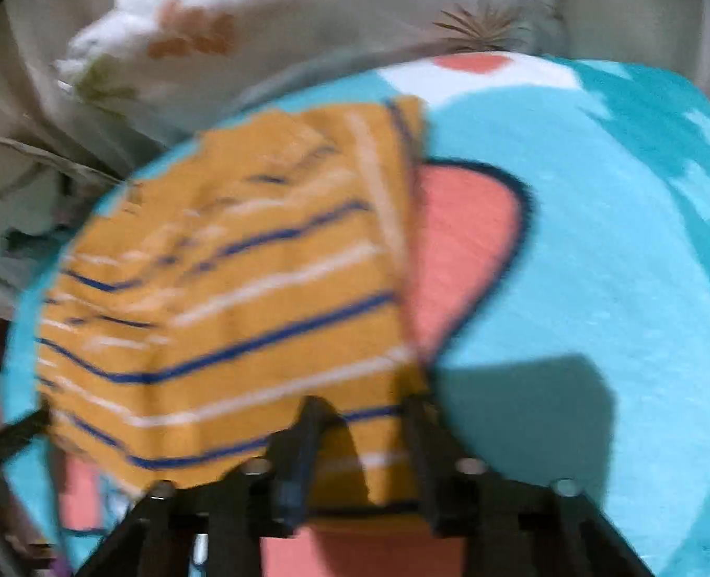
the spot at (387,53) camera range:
8.7 inches
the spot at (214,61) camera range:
8.5 inches
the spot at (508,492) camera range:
2.4 inches
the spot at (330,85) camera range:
9.9 inches
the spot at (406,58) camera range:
8.9 inches
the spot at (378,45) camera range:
8.4 inches
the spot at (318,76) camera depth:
9.7 inches
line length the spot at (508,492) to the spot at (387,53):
11.8 inches
